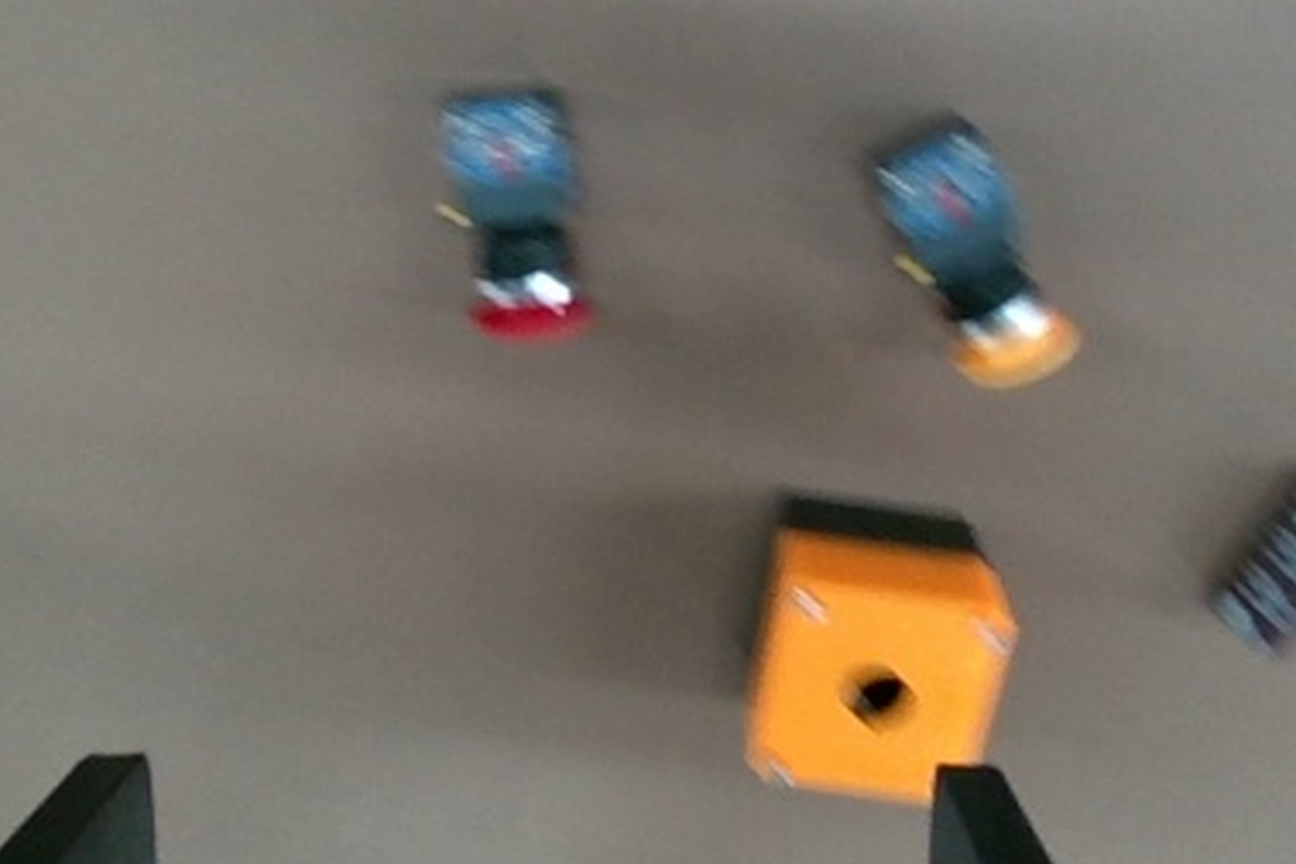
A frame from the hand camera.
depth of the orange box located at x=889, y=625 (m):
0.43
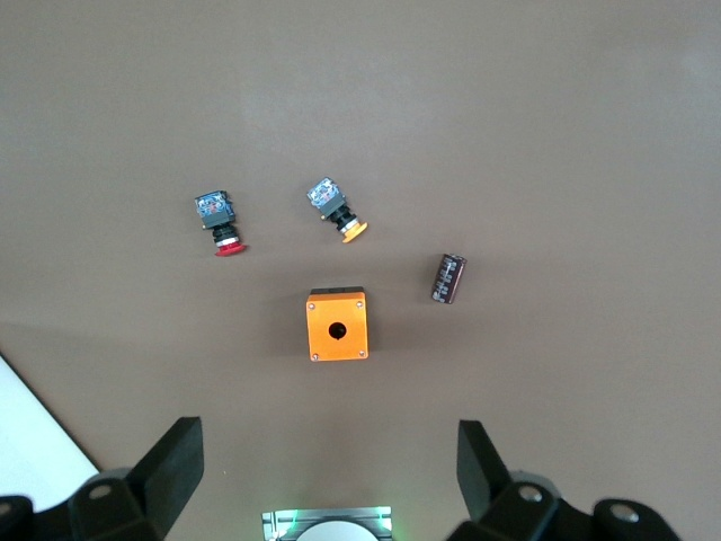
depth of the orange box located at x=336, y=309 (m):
0.53
